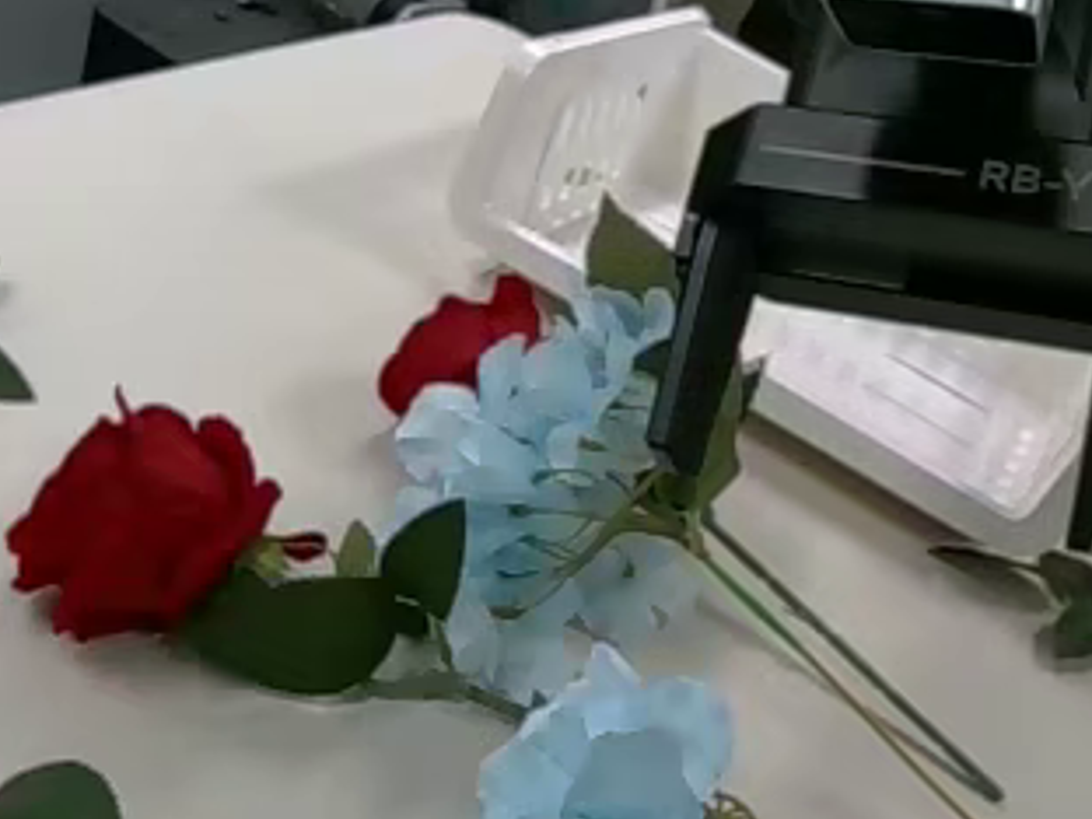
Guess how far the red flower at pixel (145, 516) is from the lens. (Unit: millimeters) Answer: 407 millimeters
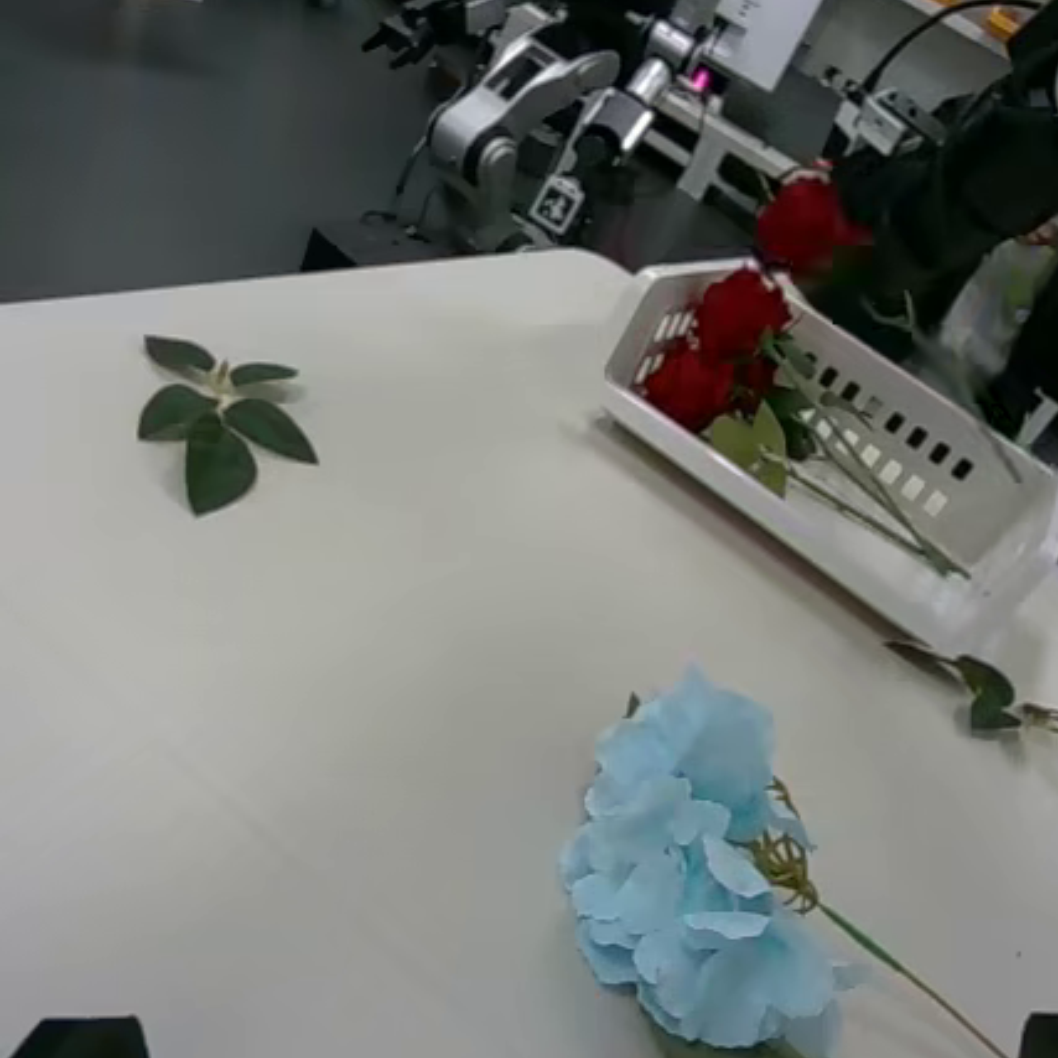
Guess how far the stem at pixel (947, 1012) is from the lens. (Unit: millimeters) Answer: 445 millimeters
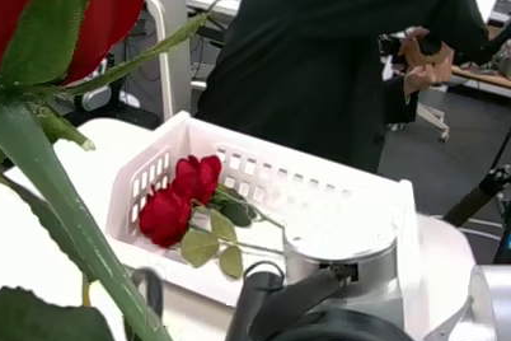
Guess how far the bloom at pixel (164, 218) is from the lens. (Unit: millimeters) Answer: 634 millimeters
